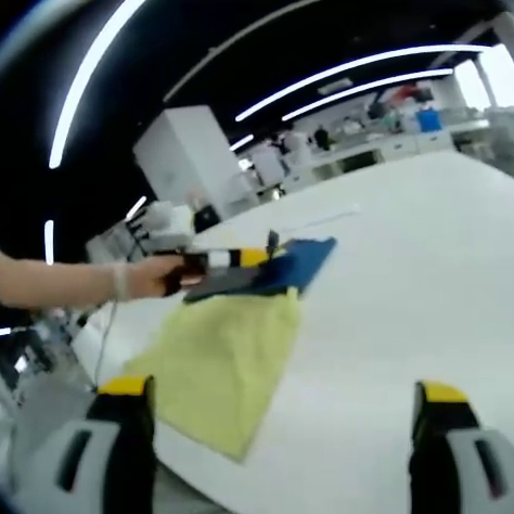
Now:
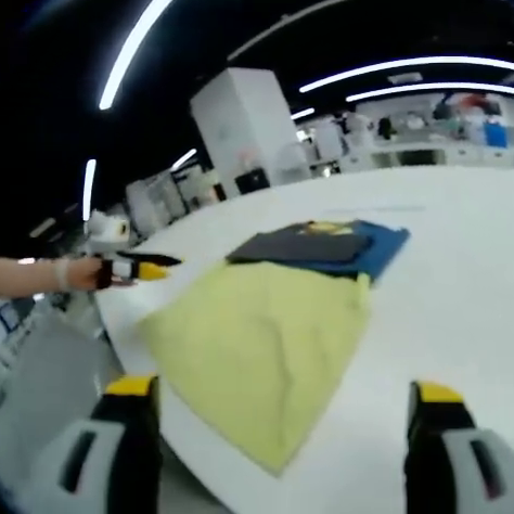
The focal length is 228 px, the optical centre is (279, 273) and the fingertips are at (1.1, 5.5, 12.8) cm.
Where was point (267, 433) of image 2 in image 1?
[229, 431]
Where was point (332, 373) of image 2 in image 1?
[271, 376]
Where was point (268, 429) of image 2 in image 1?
[229, 428]
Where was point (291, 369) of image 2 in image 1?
[241, 377]
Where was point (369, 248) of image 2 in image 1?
[296, 264]
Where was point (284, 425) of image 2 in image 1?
[241, 422]
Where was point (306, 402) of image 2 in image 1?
[254, 401]
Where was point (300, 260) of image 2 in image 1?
[241, 288]
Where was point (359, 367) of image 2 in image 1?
[293, 366]
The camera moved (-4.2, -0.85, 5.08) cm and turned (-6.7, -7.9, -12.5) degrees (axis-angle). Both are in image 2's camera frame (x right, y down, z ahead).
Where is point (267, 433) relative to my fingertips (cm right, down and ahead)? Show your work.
In image 1: (229, 431)
Lens distortion: noticeable, but triangulation still works here
Corrected for the turn = (229, 431) rotated by (6.7, 7.9, 12.5) degrees = (236, 381)
Parallax in y = 381 - 433 = -52 px
Pixels from centre = 381 - 273 = 108 px
Depth = (focal length · move down - pixels from centre · move ahead) / parallax = (228 · (-0.85) - 108 · 5.08) / (-52) = (-193.8 - 548.64) / (-52) = -742.44 / (-52) = 14.3 cm
Right of the camera ≈ -0.9 cm
Down from the camera ≈ 12.2 cm
From the fingertips = (right, down, depth) - fingertips = (-0.9, 12.2, 14.3) - (1.1, 5.5, 12.8) = (-2.0, 6.7, 1.5) cm
If I closed now, would that point be between the fingertips? no
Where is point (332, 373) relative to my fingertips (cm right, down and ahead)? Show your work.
In image 1: (271, 376)
Lens distortion: too large to triangulate
Estimated depth ≈ 18.0 cm
Right of the camera ≈ 4.5 cm
Down from the camera ≈ 8.6 cm
From the fingertips = (right, down, depth) - fingertips = (4.5, 8.6, 18.0) - (1.1, 5.5, 12.8) = (3.4, 3.1, 5.2) cm
If I closed now, would that point be between the fingertips? no
